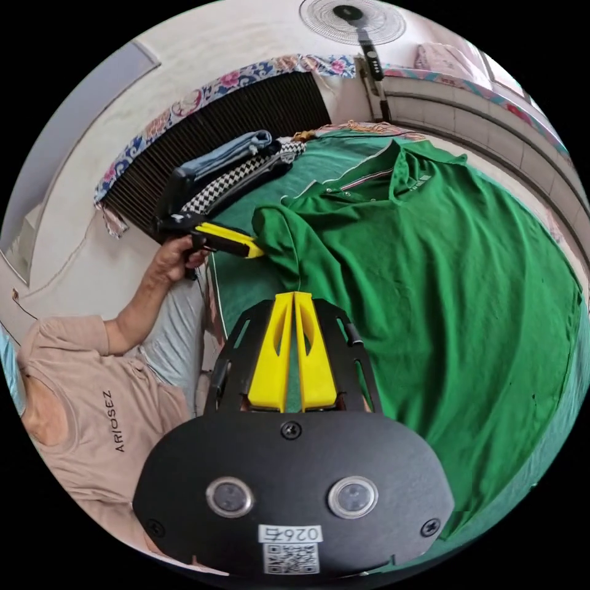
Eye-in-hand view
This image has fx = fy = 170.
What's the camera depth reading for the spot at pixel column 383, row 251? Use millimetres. 316 mm.
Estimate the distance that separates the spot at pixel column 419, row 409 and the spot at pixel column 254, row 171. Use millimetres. 909 mm.
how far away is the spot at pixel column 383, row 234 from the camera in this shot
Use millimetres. 325 mm.
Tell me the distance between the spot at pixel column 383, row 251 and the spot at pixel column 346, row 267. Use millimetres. 85 mm.
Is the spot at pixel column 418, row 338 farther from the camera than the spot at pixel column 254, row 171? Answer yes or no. No.
